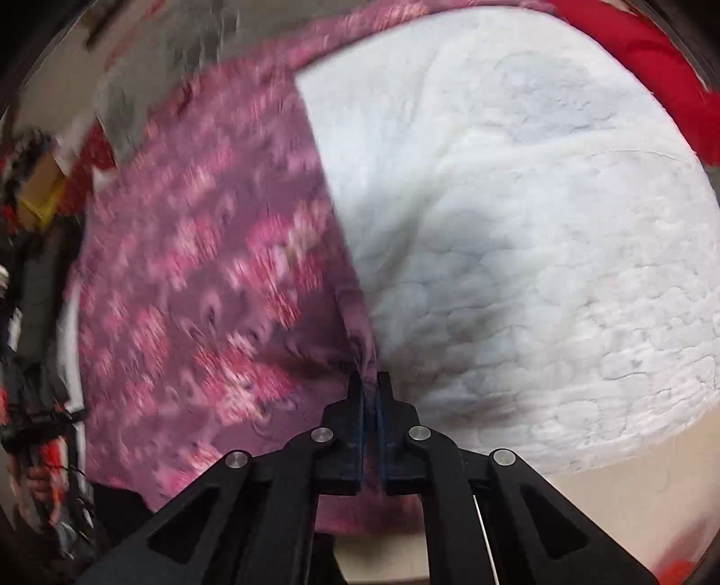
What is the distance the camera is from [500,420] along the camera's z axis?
108 mm

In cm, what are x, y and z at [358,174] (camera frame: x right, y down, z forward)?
(-0.2, -6.8, 12.9)

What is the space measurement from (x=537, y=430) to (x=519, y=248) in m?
0.084

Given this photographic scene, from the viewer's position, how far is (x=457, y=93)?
0.382ft

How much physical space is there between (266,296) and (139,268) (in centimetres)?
14.3

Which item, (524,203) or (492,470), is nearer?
(492,470)

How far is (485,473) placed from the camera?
63mm

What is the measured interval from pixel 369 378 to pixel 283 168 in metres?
0.127

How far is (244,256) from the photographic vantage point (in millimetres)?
143

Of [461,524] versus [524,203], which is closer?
[461,524]

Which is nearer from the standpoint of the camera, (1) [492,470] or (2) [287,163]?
(1) [492,470]

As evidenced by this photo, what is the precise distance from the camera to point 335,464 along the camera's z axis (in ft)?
0.223

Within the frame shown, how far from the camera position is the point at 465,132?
111 mm

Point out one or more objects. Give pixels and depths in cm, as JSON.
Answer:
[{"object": "white quilted bed", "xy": [518, 225], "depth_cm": 9.8}, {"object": "floral purple garment", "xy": [203, 270], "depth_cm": 15.1}]

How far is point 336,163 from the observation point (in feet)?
0.449

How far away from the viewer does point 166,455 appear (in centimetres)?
13.9

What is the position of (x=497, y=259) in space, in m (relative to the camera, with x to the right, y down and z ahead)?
(0.055, -0.019, 0.102)

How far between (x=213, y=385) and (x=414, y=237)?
0.135 meters
